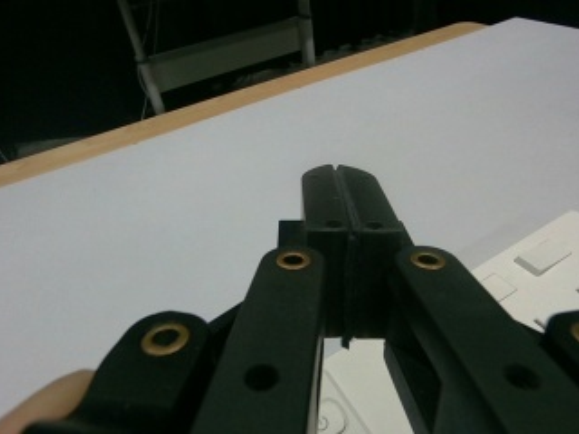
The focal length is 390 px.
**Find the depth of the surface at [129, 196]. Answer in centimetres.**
The surface at [129, 196] sits 35.0cm from the camera.

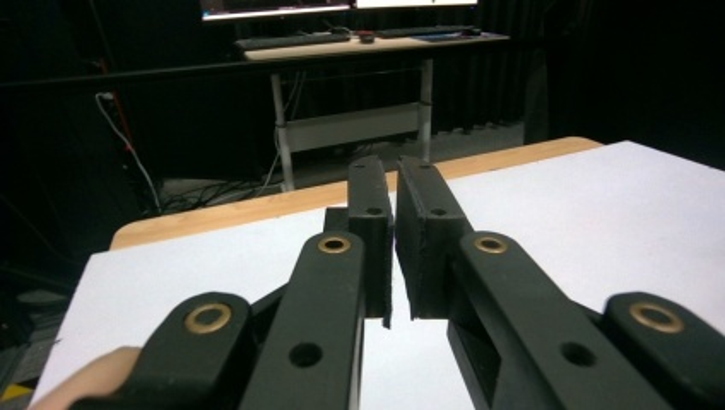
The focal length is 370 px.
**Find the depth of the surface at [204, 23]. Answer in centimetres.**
The surface at [204, 23] sits 152.6cm from the camera.

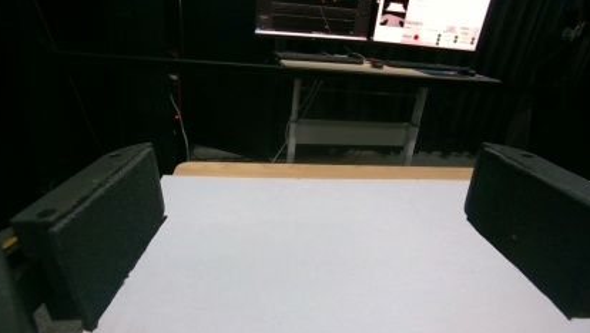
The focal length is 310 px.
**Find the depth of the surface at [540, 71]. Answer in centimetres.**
The surface at [540, 71] sits 140.1cm from the camera.

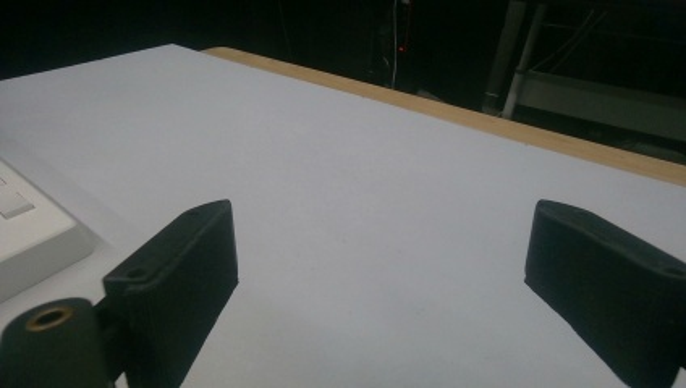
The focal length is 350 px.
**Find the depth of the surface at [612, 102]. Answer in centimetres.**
The surface at [612, 102] sits 150.3cm from the camera.

